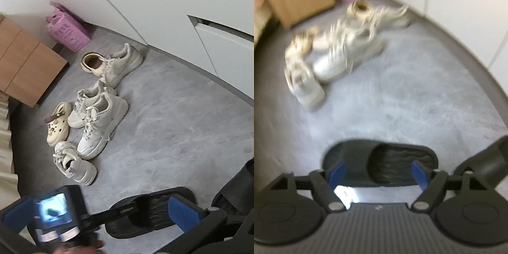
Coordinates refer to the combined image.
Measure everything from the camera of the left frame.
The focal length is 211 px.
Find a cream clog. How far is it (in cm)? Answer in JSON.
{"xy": [57, 128], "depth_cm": 101.4}
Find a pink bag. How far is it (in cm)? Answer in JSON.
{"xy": [67, 31], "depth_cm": 122.1}
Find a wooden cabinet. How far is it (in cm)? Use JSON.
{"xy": [19, 60], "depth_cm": 113.8}
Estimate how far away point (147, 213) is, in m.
0.580
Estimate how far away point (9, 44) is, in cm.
104.8
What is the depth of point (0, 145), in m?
0.995
